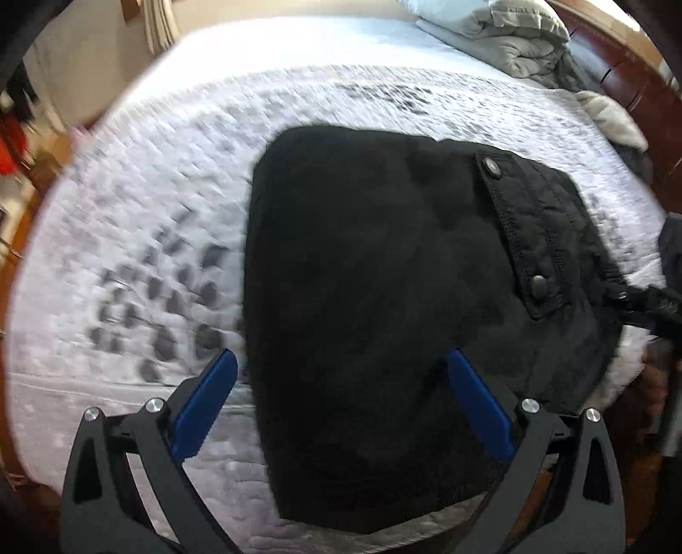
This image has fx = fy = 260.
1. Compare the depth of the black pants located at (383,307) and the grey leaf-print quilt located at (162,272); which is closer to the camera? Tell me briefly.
It looks like the black pants is nearer.
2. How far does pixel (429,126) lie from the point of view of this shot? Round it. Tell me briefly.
The depth is 12 inches.
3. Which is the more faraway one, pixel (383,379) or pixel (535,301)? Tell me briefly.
Pixel (535,301) is the more distant one.
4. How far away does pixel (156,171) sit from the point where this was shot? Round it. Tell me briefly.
Its depth is about 10 inches.
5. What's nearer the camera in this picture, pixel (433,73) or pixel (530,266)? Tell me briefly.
It's pixel (530,266).
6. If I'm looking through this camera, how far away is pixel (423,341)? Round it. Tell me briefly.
I'd estimate 5 inches.
